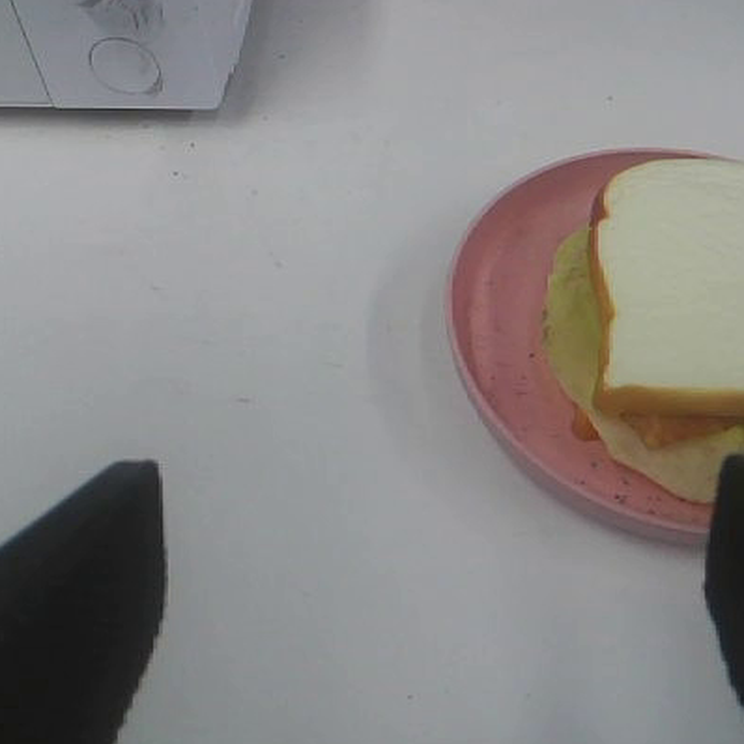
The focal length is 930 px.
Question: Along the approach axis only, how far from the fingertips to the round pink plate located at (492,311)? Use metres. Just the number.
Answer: 0.296

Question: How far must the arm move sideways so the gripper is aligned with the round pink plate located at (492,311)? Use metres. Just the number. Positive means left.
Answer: -0.032

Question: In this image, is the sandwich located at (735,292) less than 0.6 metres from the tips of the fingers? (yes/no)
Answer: Yes.

